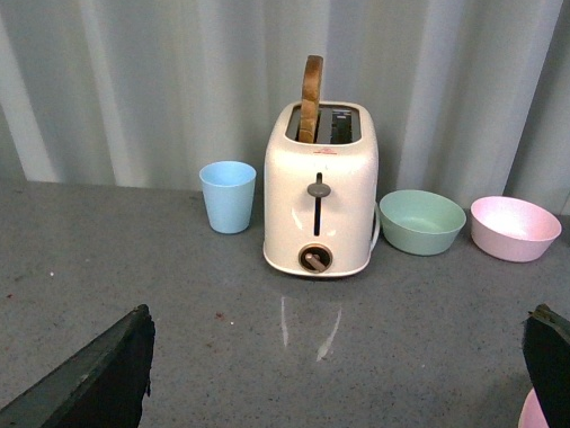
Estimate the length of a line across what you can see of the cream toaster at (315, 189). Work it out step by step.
True size ≈ 12.3 cm
Edge pixels: (265, 189), (375, 189)
Apparent size = 375 - 265 = 110 px
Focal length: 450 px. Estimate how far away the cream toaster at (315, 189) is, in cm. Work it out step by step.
Distance from the camera = focal length * true size / apparent size = 450 * 12.3 / 110 = 50.3 cm
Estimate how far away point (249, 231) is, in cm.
66.4
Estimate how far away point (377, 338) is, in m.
0.484
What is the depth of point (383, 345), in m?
0.476
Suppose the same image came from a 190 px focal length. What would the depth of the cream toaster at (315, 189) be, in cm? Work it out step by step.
Distance from the camera = focal length * true size / apparent size = 190 * 12.3 / 110 = 21.2 cm
